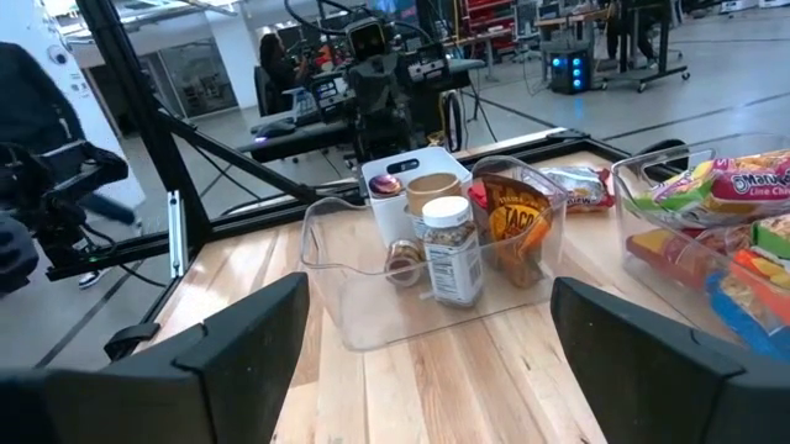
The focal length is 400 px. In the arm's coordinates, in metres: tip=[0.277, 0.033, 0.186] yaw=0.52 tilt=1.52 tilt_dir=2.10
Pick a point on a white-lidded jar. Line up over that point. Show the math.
White-lidded jar: pixel (451, 242)
Going straight down, the gripper lands: below the image
Gap right in the image ≈ 0.018 m
Gap up in the image ≈ 0.249 m
Image right, in the arm's axes = (cos(yaw), sin(yaw)) = (cos(0.52), sin(0.52)) = (0.868, 0.497)
Image up, in the arm's axes = (-sin(yaw), cos(yaw)) = (-0.497, 0.868)
Move = gap right × image right + gap up × image up = 0.018 × (0.868, 0.497) + 0.249 × (-0.497, 0.868) = (-0.108, 0.225) m
Goal = tip + move = (0.277, 0.033) + (-0.108, 0.225) = (0.169, 0.258) m
Length of the move = √((-0.108)² + 0.225²) = 0.250 m
Already lined up (within 0.02 m)? 0.250 ≥ 0.02, so no
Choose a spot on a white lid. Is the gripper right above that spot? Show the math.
White lid: pixel (448, 210)
Going straight down, the gripper lands: below the image
Gap right in the image ≈ 0.021 m
Gap up in the image ≈ 0.261 m
Image right, in the arm's axes = (cos(yaw), sin(yaw)) = (cos(0.52), sin(0.52)) = (0.868, 0.497)
Image up, in the arm's axes = (-sin(yaw), cos(yaw)) = (-0.497, 0.868)
Move = gap right × image right + gap up × image up = 0.021 × (0.868, 0.497) + 0.261 × (-0.497, 0.868) = (-0.111, 0.237) m
Goal = tip + move = (0.277, 0.033) + (-0.111, 0.237) = (0.166, 0.270) m
Length of the move = √((-0.111)² + 0.237²) = 0.262 m
Lined up (within 0.02 m)? 0.262 ≥ 0.02, so no
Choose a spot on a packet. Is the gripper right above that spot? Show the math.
Packet: pixel (520, 204)
Going straight down, the gripper lands: below the image
Gap right in the image ≈ 0.092 m
Gap up in the image ≈ 0.275 m
Image right, in the arm's axes = (cos(yaw), sin(yaw)) = (cos(0.52), sin(0.52)) = (0.868, 0.497)
Image up, in the arm's axes = (-sin(yaw), cos(yaw)) = (-0.497, 0.868)
Move = gap right × image right + gap up × image up = 0.092 × (0.868, 0.497) + 0.275 × (-0.497, 0.868) = (-0.057, 0.284) m
Goal = tip + move = (0.277, 0.033) + (-0.057, 0.284) = (0.220, 0.317) m
Length of the move = √((-0.057)² + 0.284²) = 0.290 m
Lined up (within 0.02 m)? 0.290 ≥ 0.02, so no
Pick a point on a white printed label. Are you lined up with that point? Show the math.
White printed label: pixel (457, 269)
Going straight down, the gripper lands: below the image
Gap right in the image ≈ 0.018 m
Gap up in the image ≈ 0.225 m
Image right, in the arm's axes = (cos(yaw), sin(yaw)) = (cos(0.52), sin(0.52)) = (0.868, 0.497)
Image up, in the arm's axes = (-sin(yaw), cos(yaw)) = (-0.497, 0.868)
Move = gap right × image right + gap up × image up = 0.018 × (0.868, 0.497) + 0.225 × (-0.497, 0.868) = (-0.096, 0.204) m
Goal = tip + move = (0.277, 0.033) + (-0.096, 0.204) = (0.181, 0.237) m
Length of the move = √((-0.096)² + 0.204²) = 0.225 m
Lined up (within 0.02 m)? 0.225 ≥ 0.02, so no
